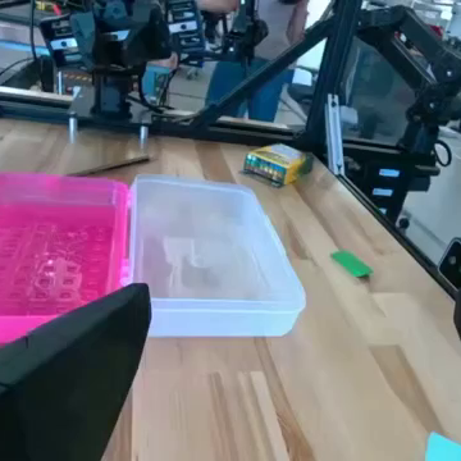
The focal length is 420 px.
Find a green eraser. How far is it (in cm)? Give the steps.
Location: (350, 261)
Edges: (336, 252), (366, 275)
Size in the image = √((366 − 336)² + (275 − 252)²) = 38 px
Real size ≈ 4.3 cm
Distance = focal length × real size / size in the image = 420 × 4.3 / 38 = 47.5 cm
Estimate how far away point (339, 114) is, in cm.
75.0
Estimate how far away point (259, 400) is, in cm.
27.2
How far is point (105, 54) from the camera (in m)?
0.53
